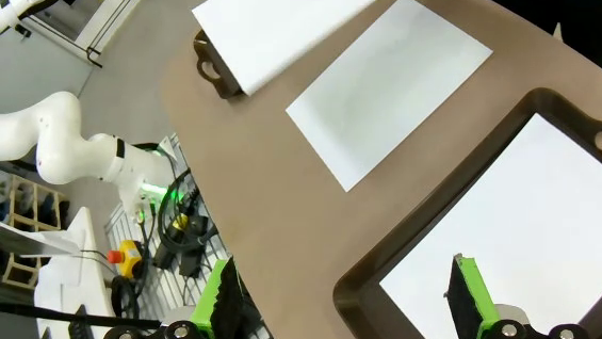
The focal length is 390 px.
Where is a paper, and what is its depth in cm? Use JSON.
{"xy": [412, 57], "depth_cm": 58.1}
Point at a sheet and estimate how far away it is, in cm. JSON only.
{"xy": [550, 226], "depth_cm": 39.5}
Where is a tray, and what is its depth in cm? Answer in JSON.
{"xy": [381, 331], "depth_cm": 44.8}
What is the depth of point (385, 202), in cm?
51.9
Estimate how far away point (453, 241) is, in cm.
44.8
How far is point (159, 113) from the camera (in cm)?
261.3
